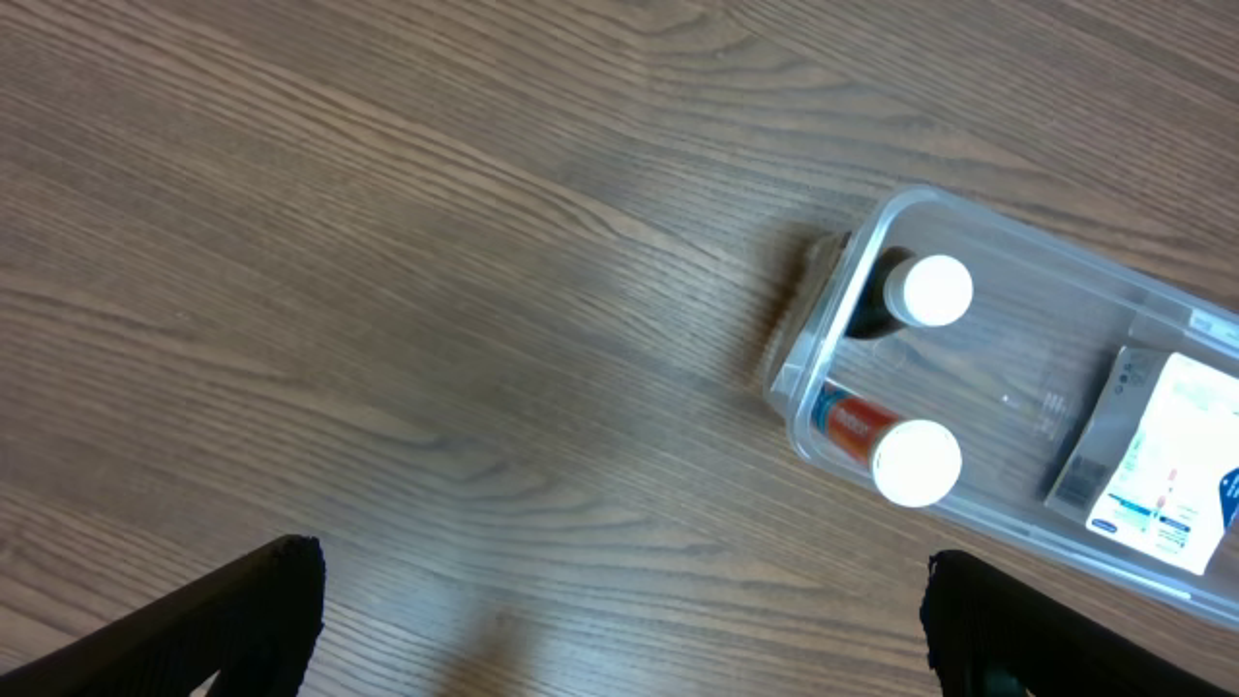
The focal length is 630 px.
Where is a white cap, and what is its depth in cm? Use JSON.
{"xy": [926, 291], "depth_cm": 25.7}
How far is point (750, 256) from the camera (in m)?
0.369
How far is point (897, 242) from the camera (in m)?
0.320
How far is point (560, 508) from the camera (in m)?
0.377
